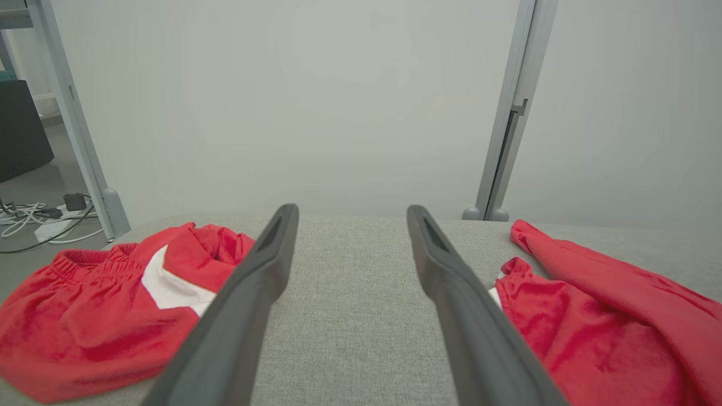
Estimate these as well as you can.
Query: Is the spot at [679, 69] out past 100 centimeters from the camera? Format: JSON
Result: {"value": false}
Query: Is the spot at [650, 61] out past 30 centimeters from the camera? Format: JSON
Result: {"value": true}
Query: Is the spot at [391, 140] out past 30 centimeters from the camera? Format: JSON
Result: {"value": true}
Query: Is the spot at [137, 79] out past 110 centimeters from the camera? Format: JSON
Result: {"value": false}
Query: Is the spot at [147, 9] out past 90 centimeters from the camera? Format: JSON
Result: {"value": false}
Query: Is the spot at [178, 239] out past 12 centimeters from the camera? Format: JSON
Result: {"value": true}
